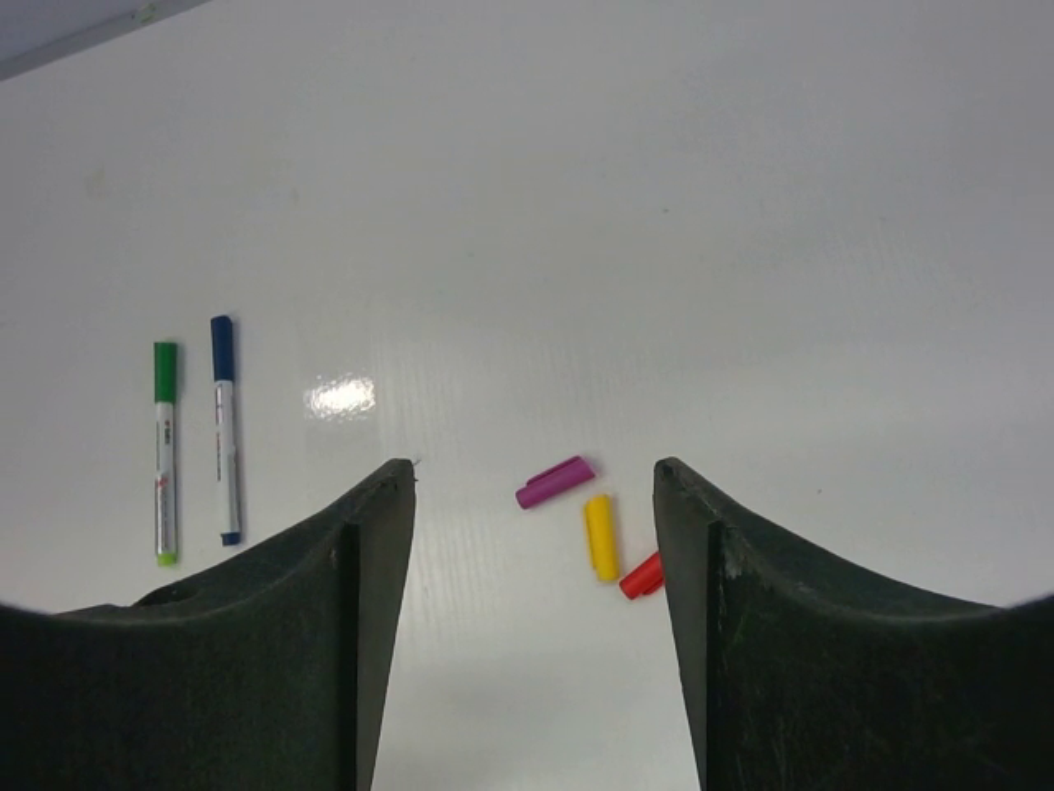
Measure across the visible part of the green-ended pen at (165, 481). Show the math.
Actual size ≈ 13.9 cm
Edge pixels: (165, 343), (165, 566)
Apparent size = 566 - 343 = 223 px
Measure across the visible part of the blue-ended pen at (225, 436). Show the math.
Actual size ≈ 14.1 cm
Edge pixels: (221, 315), (230, 544)
Apparent size = sqrt((230 - 221)^2 + (544 - 315)^2) = 229 px
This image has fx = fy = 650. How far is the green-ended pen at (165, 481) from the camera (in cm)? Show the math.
Depth = focal length * actual size / apparent size = 650 * 13.9 / 223 = 40.5 cm
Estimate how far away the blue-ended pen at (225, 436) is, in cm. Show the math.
Depth = focal length * actual size / apparent size = 650 * 14.1 / 229 = 40.0 cm
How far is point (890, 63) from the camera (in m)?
0.33
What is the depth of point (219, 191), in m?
0.43
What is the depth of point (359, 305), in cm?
38.6
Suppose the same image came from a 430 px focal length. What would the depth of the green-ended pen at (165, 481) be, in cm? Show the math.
Depth = focal length * actual size / apparent size = 430 * 13.9 / 223 = 26.8 cm
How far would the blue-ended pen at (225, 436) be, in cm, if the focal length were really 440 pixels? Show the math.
Depth = focal length * actual size / apparent size = 440 * 14.1 / 229 = 27.1 cm
